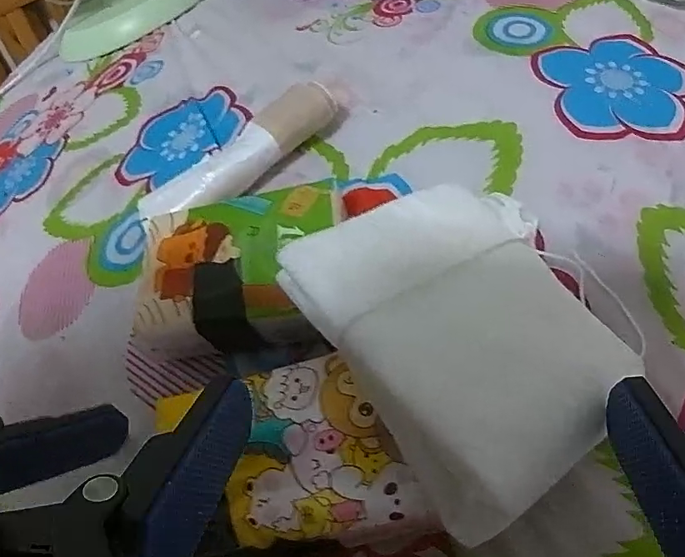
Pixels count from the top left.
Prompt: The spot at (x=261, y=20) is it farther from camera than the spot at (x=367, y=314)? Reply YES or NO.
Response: YES

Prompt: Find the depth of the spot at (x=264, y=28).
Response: It's 309 mm away.

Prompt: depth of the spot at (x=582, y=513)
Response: The spot at (x=582, y=513) sits about 117 mm away.

